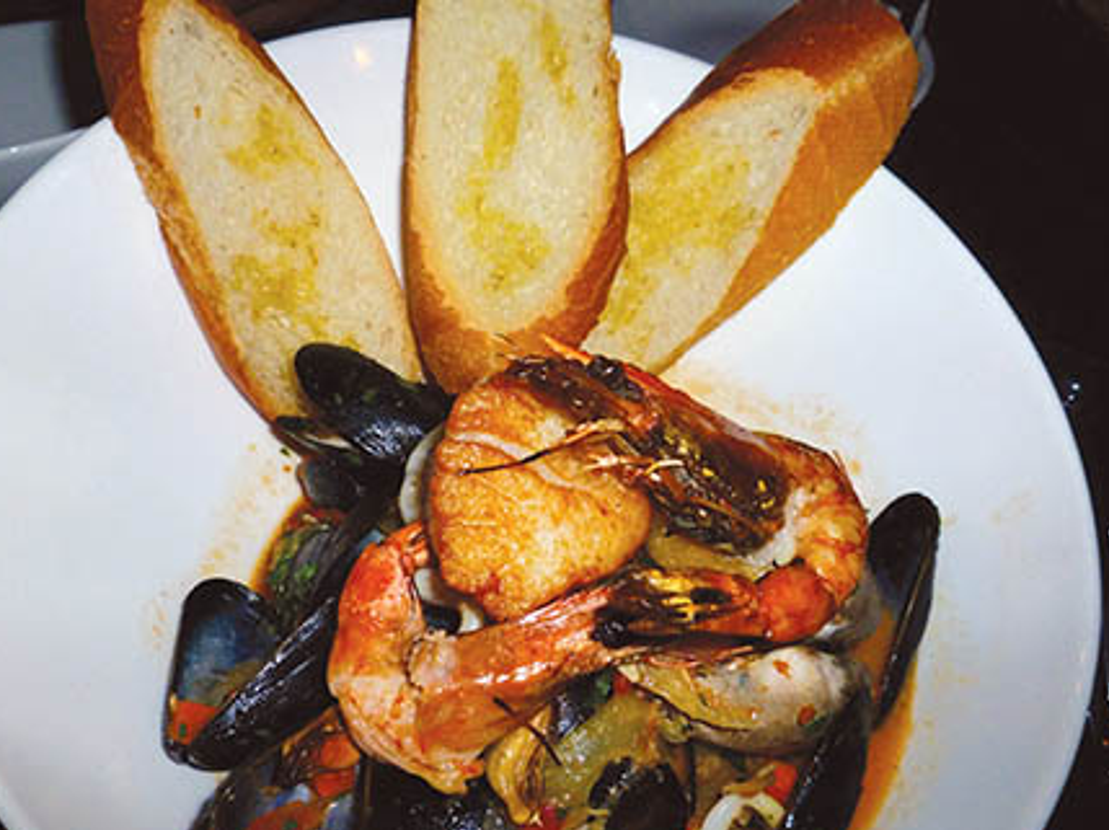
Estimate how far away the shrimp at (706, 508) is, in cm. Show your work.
Edges: (505, 374), (865, 538)
Real size ≈ 9.9 cm
Apparent size = √((865 - 505)² + (538 - 374)²) = 396 px
Focal length ≈ 1040 px
Distance = focal length · real size / apparent size = 1040 · 9.9 / 396 = 26.0 cm
